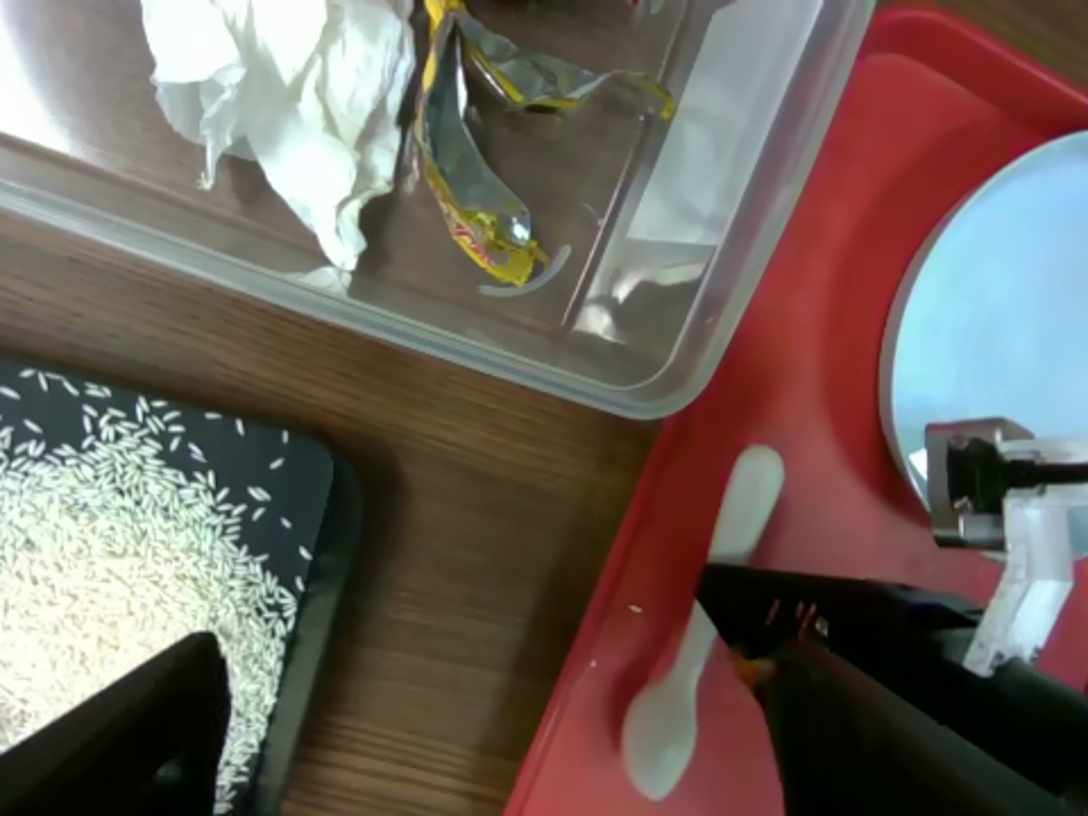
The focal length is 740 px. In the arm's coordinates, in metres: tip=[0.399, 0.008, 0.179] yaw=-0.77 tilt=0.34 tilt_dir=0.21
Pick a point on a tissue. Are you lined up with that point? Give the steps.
Tissue: pixel (289, 114)
Going straight down, the gripper lands at: (404, 411)
Gap right in the image ≈ -0.036 m
Gap up in the image ≈ 0.099 m
Image right, in the arm's axes = (cos(yaw), sin(yaw)) = (cos(-0.77), sin(-0.77)) = (0.718, -0.696)
Image up, in the arm's axes = (-sin(yaw), cos(yaw)) = (0.696, 0.718)
Move = gap right * image right + gap up * image up = -0.036 * (0.718, -0.696) + 0.099 * (0.696, 0.718) = (0.043, 0.096) m
Target = tip + move = (0.399, 0.008) + (0.043, 0.096) = (0.442, 0.104) m
Distance to move = sqrt(0.043^2 + 0.096^2) = 0.105 m
Lined up (within 0.02 m)? 0.105 >= 0.02, so no
